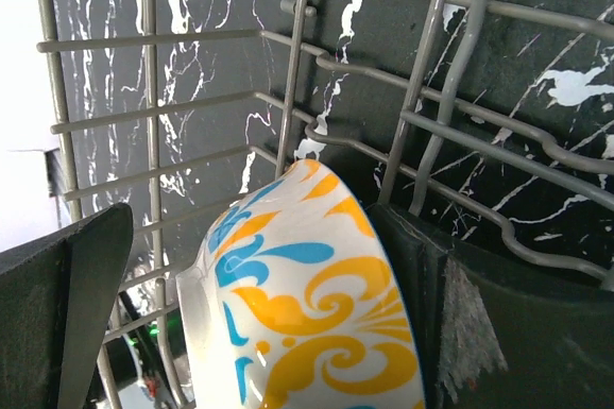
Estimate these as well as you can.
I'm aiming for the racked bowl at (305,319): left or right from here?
right
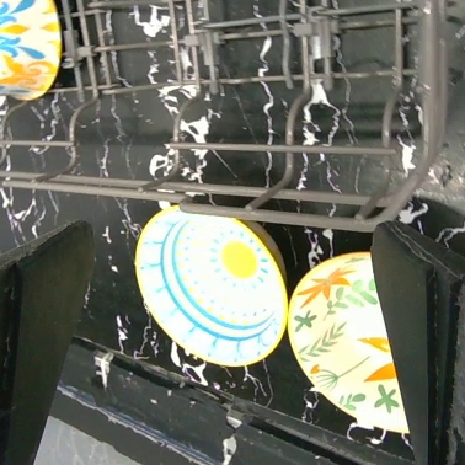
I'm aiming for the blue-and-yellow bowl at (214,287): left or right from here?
left
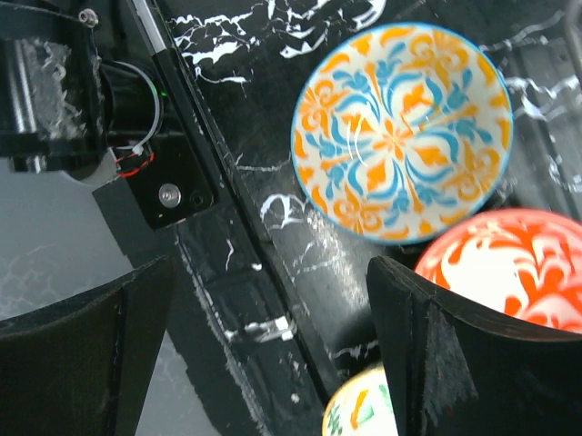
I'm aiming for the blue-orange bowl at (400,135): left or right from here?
right
